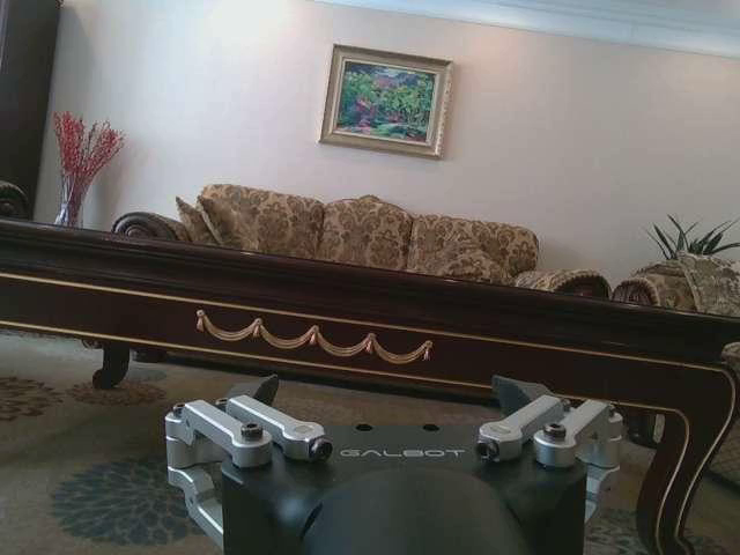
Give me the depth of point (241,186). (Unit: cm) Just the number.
267.9
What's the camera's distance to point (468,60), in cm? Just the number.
296.0
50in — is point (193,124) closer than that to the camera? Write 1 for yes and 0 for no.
0
